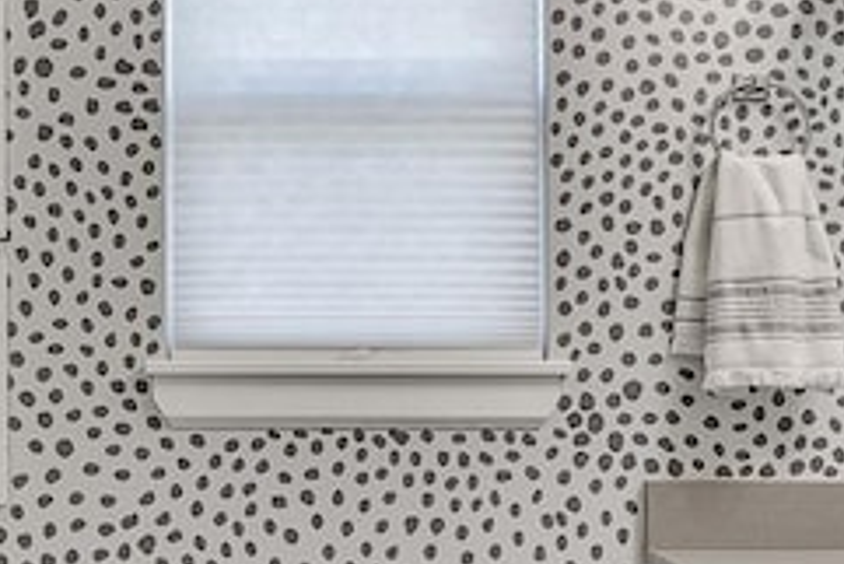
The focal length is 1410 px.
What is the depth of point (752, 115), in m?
2.340
